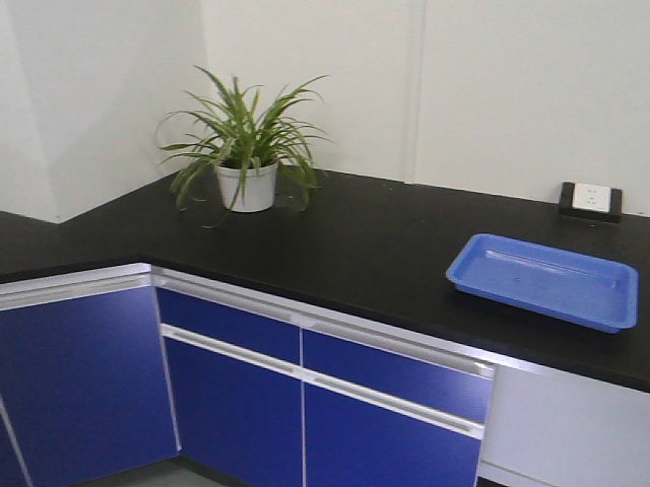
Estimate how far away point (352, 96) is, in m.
1.509
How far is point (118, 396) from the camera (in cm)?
129.6
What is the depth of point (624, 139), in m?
1.277
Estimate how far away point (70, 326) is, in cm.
116.5
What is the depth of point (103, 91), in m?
1.396
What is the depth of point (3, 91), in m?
1.106
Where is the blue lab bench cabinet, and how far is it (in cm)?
(103, 370), 125.0 cm
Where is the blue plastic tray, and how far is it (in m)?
(600, 294), 0.950 m
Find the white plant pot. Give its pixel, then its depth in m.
(255, 186), 1.495 m
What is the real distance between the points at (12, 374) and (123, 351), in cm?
23.8
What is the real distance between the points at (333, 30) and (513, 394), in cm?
112.6
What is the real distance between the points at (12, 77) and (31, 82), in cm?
5.3
